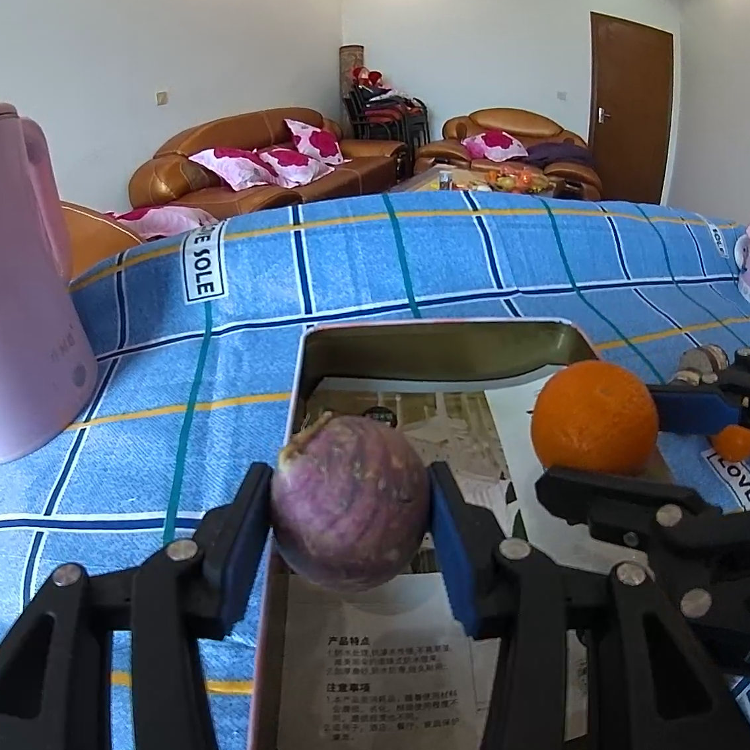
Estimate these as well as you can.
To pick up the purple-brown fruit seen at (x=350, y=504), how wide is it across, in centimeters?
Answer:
Somewhere near 4.0 centimeters.
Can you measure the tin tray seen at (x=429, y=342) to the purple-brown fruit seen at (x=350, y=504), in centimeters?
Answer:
Straight line: 13.6 centimeters.
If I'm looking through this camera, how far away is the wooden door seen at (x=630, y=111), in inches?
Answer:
Maybe 102.1 inches.
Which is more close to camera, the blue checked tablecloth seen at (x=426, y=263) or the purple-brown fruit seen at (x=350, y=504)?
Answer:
The purple-brown fruit is closer.
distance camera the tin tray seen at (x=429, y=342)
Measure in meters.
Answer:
Maybe 0.210 meters.
